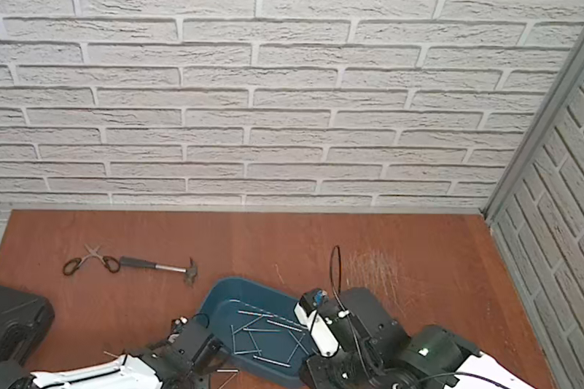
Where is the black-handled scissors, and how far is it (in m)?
(71, 266), 1.120 m
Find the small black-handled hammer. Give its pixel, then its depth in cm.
(190, 272), 110.3 cm
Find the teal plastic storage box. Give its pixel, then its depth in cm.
(264, 331), 102.2 cm
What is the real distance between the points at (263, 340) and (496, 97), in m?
0.666
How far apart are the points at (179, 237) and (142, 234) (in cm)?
8.6
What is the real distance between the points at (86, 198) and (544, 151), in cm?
100.3
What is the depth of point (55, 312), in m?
1.047
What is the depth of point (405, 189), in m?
1.236
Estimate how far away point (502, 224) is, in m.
1.244
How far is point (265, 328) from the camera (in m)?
1.027
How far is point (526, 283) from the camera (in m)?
1.152
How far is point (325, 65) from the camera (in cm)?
99.7
